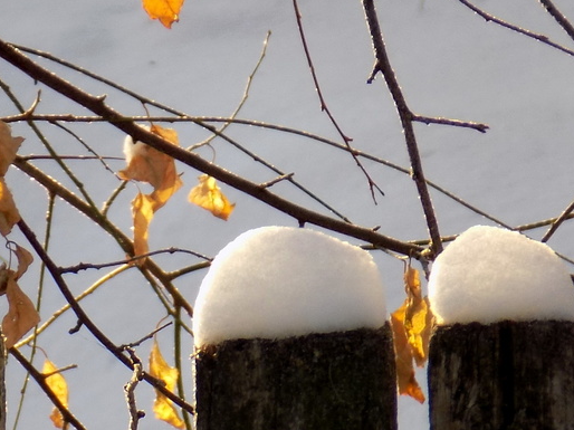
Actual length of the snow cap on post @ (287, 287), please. 98 mm
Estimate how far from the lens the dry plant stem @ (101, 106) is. 1173 mm
